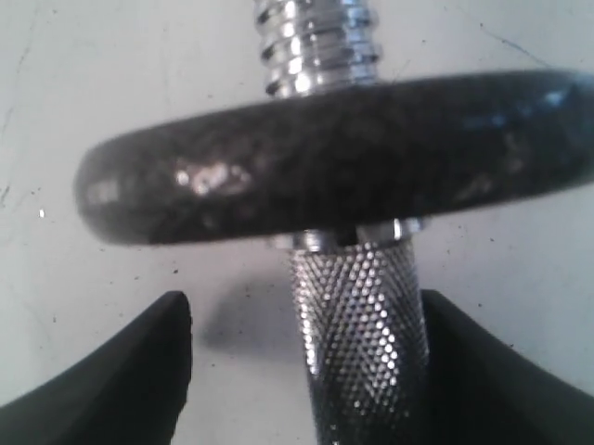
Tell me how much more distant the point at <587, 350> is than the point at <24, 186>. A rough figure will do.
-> 24 mm
